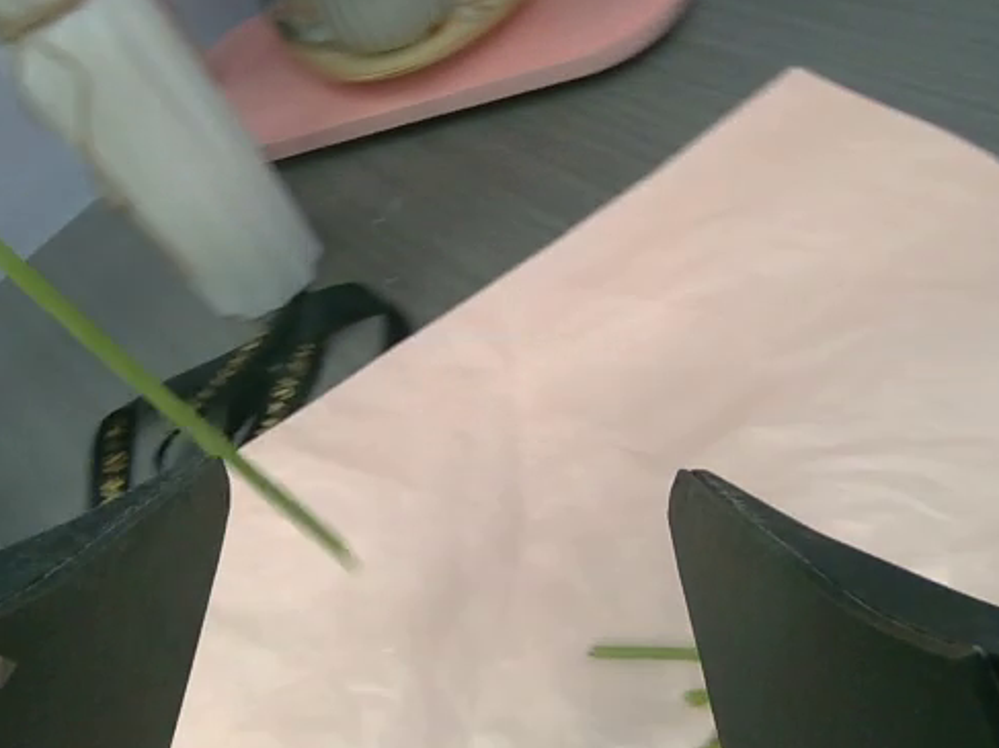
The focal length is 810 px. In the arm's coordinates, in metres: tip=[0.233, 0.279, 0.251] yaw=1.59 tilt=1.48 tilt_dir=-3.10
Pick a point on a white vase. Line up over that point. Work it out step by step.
White vase: pixel (97, 56)
Going straight down, the gripper lands at: (617, 739)
Error right in the picture ≈ -0.178 m
Error up in the picture ≈ 0.263 m
Picture right, in the arm's axes = (cos(yaw), sin(yaw)) = (cos(1.59), sin(1.59)) = (-0.019, 1.000)
Picture up, in the arm's axes = (-sin(yaw), cos(yaw)) = (-1.000, -0.019)
Move = error right × picture right + error up × picture up = -0.178 × (-0.019, 1.000) + 0.263 × (-1.000, -0.019) = (-0.260, -0.183) m
Target = tip + move = (0.233, 0.279) + (-0.260, -0.183) = (-0.027, 0.096) m
Distance to move = √((-0.260)² + (-0.183)²) = 0.318 m
Lined up before moving (within 0.02 m)? 0.318 ≥ 0.02, so no
